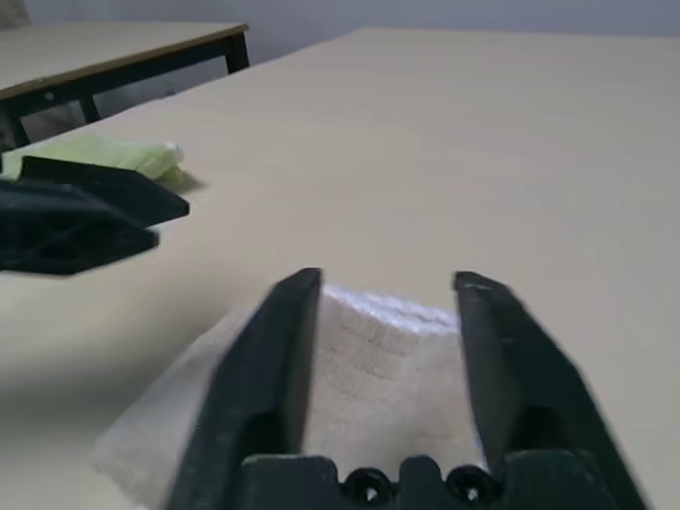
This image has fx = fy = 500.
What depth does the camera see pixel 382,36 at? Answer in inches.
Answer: 41.9 inches from the camera.
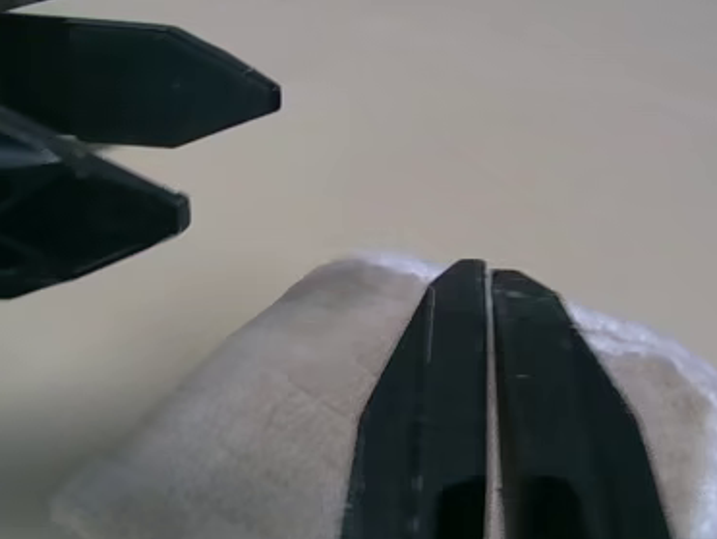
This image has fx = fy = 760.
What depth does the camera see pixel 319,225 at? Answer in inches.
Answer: 14.0 inches from the camera.
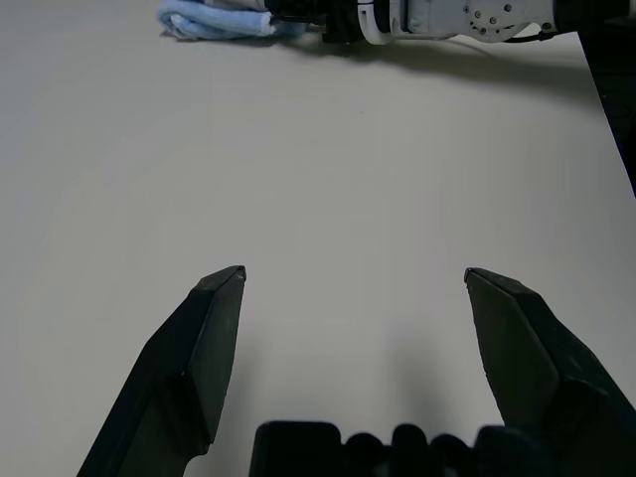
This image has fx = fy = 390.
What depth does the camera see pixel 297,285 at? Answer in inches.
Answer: 8.6 inches from the camera.
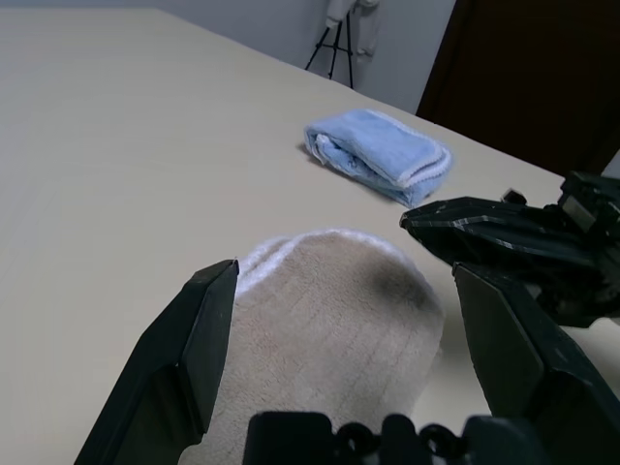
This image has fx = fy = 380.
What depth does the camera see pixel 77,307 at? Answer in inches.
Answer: 9.8 inches from the camera.
